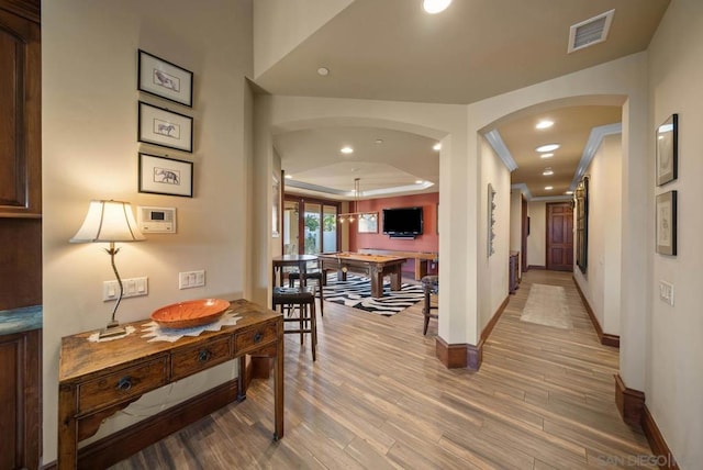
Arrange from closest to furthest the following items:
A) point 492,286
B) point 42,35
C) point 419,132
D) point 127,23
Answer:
point 42,35 → point 127,23 → point 419,132 → point 492,286

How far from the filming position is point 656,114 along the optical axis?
1624 mm

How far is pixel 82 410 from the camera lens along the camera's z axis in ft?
3.47

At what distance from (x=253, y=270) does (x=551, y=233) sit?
32.3 feet

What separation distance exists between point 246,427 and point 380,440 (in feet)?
3.07

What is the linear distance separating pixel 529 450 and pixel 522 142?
11.2 feet

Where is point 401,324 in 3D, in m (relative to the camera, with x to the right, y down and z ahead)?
(0.73, 1.30, 3.75)

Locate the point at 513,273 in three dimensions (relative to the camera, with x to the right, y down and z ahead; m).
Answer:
(3.50, 0.84, 5.59)

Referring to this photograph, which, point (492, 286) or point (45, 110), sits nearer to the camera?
point (45, 110)

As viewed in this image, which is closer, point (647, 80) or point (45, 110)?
point (45, 110)

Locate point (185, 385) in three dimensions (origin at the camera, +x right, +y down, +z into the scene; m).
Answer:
(-1.19, 1.08, 1.85)

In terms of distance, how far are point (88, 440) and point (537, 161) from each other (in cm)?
607

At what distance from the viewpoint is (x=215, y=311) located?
5.56 feet

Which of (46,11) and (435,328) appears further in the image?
(435,328)

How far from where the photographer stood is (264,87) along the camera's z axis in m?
2.30

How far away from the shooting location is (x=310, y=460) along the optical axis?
1547 millimetres

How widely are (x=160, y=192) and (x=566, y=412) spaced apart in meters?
3.33

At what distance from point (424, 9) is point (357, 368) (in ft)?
9.34

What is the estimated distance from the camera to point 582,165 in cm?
440

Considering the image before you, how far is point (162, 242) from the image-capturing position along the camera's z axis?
1758mm

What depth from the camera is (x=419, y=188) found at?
7.71m

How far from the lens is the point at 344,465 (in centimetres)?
151

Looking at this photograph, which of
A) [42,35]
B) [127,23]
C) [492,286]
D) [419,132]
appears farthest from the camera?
[492,286]
